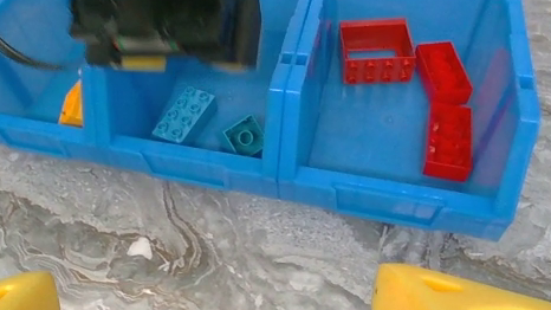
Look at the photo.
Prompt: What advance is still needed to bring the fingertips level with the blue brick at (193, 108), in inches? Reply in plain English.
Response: The approach depth from the fingertips to the blue brick at (193, 108) is about 12.9 inches.

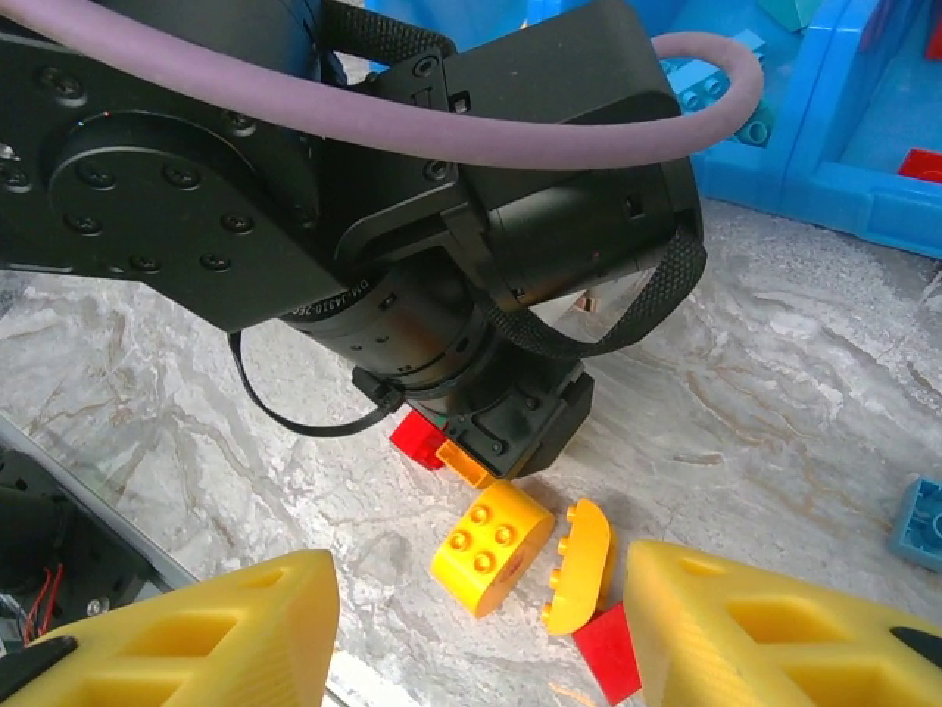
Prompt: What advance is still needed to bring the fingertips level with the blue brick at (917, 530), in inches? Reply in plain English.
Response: The approach depth from the fingertips to the blue brick at (917, 530) is about 4.5 inches.

